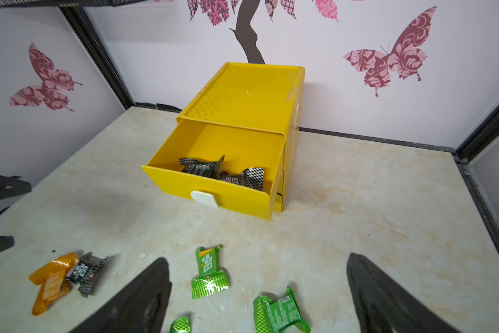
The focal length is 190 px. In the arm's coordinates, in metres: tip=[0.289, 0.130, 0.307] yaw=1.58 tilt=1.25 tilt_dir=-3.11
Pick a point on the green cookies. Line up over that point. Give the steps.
Green cookies: at (278, 312)
Spot straight below the gripper: (275, 331)
Gap right in the image ≈ 0.007 m
Gap up in the image ≈ 0.019 m
Image right, in the arm's axes = (cos(yaw), sin(yaw)) = (cos(1.58), sin(1.58)) = (-0.009, 1.000)
Image up, in the arm's axes = (-sin(yaw), cos(yaw)) = (-1.000, -0.009)
Move = gap right × image right + gap up × image up = 0.007 × (-0.009, 1.000) + 0.019 × (-1.000, -0.009) = (-0.019, 0.007) m
New position = tip + move = (0.289, 0.130) + (-0.019, 0.007) = (0.270, 0.137) m
Length of the move = √((-0.019)² + 0.007²) = 0.02025 m
Lined up before moving (within 0.02 m)? 0.02025 ≥ 0.02, so no
